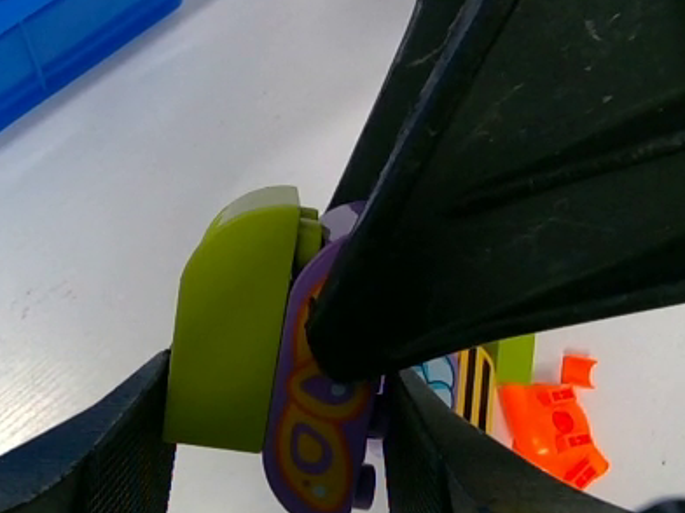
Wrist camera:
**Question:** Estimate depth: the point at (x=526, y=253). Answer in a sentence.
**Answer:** The camera is 4.3 inches from the point at (x=526, y=253).

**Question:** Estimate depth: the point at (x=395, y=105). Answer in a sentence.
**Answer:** The camera is 6.0 inches from the point at (x=395, y=105).

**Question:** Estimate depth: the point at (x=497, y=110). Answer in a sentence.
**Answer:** The camera is 4.1 inches from the point at (x=497, y=110).

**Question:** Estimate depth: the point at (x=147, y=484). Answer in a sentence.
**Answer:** The camera is 4.4 inches from the point at (x=147, y=484).

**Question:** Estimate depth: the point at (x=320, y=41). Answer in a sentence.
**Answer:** The camera is 14.8 inches from the point at (x=320, y=41).

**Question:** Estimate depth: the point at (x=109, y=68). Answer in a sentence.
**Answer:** The camera is 13.5 inches from the point at (x=109, y=68).

